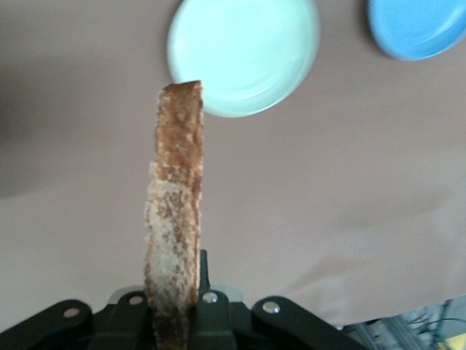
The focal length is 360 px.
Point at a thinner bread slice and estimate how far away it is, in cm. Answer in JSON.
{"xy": [172, 272], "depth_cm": 10.6}
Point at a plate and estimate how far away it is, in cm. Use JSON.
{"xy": [245, 30], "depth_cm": 48.5}
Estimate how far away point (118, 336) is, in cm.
9.2
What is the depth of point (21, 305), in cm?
61.2
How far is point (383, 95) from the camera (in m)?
0.594
